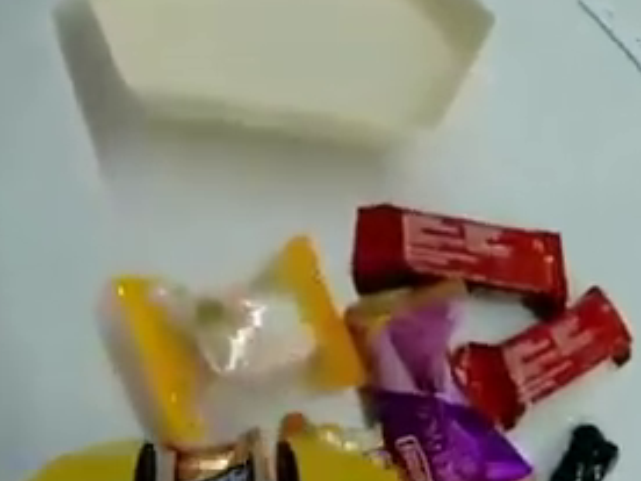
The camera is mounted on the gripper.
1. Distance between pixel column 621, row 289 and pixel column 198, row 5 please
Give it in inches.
Straight line: 10.2 inches.
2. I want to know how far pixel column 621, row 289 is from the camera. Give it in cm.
Roughly 21.1 centimetres.
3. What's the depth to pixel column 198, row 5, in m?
About 0.235 metres.
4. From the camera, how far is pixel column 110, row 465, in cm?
The camera is 8.6 centimetres from pixel column 110, row 465.
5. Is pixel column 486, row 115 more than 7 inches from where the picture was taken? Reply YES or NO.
YES
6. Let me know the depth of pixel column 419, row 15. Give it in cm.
26.7 centimetres.
